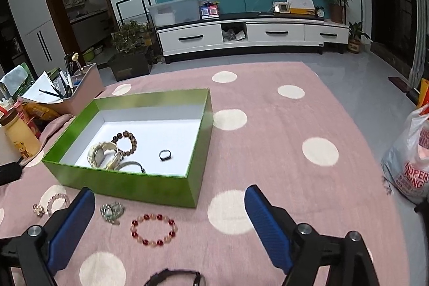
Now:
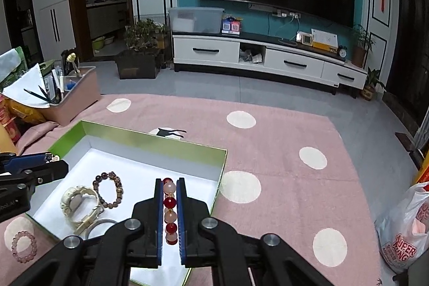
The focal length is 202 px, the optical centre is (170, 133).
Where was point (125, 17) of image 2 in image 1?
[109, 25]
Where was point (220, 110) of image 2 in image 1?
[206, 74]
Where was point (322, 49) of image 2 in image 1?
[300, 13]
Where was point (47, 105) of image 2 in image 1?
[61, 100]
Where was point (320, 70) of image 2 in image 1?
[302, 33]
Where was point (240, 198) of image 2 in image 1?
[231, 126]
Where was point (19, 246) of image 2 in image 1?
[54, 207]
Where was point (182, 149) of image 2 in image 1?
[175, 97]
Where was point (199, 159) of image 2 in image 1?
[190, 102]
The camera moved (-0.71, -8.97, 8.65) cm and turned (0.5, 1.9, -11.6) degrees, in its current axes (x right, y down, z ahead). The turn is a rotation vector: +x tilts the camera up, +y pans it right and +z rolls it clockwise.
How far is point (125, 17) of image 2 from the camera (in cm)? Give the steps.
In image 1: (109, 25)
Lens distortion: too large to triangulate
Depth ~ 346.4 cm
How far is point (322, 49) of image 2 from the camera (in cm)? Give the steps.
In image 1: (300, 13)
Lens distortion: too large to triangulate
Depth ~ 145.8 cm
